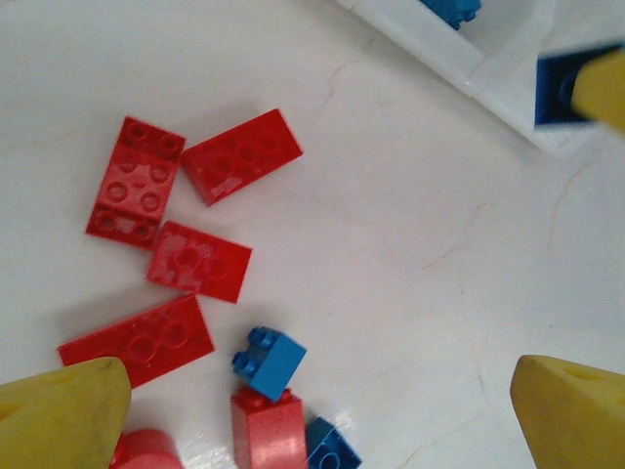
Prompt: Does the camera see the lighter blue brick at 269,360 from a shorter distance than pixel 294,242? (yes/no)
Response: yes

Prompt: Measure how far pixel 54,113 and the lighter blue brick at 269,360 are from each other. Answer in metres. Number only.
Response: 0.169

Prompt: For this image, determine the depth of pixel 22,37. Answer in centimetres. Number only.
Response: 19.2

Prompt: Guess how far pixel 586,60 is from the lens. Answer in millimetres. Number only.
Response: 155

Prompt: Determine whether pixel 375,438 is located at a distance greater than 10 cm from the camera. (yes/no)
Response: yes

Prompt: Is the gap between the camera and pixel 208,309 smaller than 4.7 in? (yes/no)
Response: no

